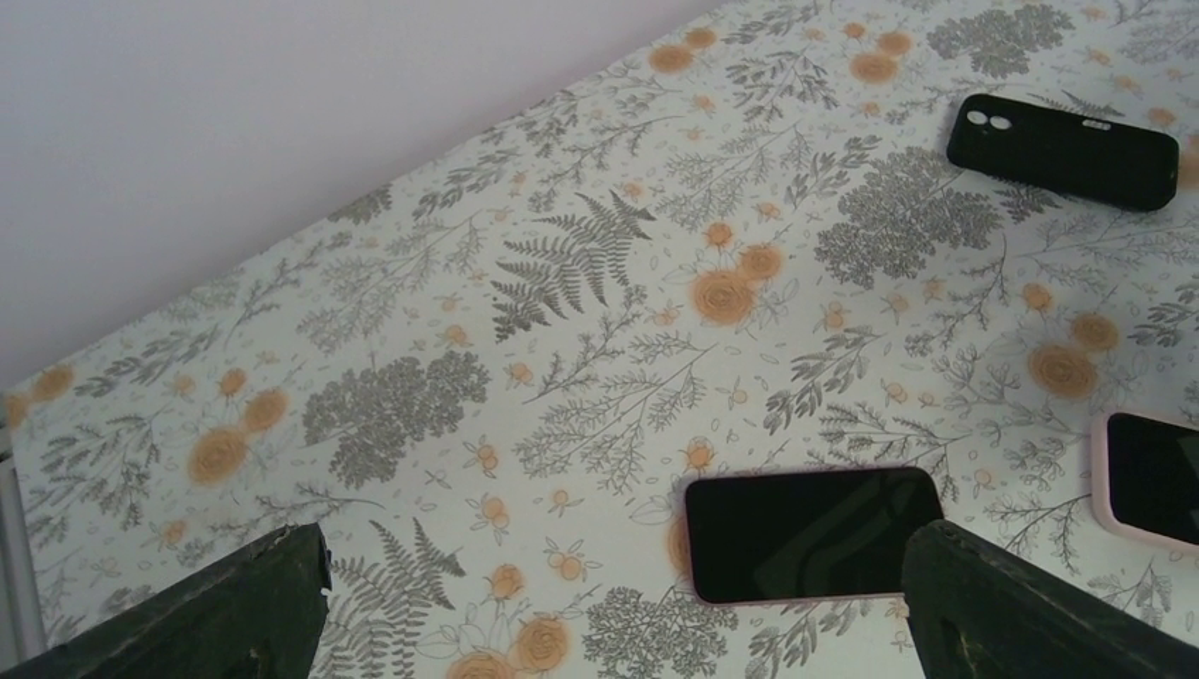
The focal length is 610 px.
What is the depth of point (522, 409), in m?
0.409
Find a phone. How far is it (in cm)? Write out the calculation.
Pixel: (796, 536)
Endpoints: (811, 473), (818, 598)
Size in pixels = √((818 − 811)² + (598 − 473)²) = 125 px
Actual size ≈ 6.8 cm
Depth = focal length × actual size / size in pixels = 610 × 6.8 / 125 = 33.2 cm
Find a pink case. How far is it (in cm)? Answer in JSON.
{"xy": [1100, 487], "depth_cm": 35.1}
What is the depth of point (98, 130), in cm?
38.0
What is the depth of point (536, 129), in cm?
53.8
